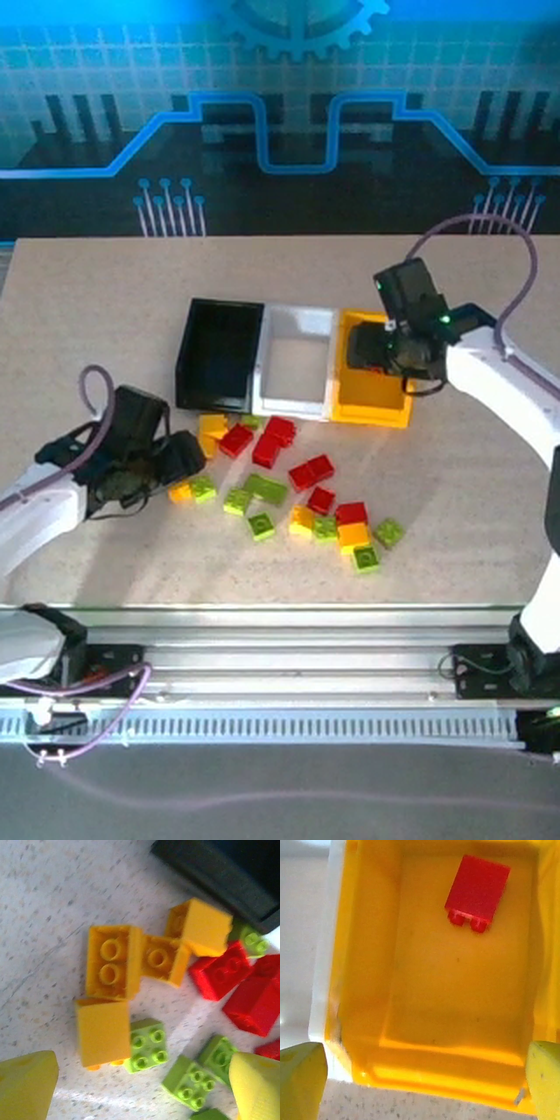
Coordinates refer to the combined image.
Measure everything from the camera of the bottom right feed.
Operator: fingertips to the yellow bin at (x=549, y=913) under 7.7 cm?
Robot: No.
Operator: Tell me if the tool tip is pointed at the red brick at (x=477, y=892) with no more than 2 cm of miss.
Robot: No.
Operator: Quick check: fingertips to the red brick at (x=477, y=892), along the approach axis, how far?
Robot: Close to 11.9 cm.
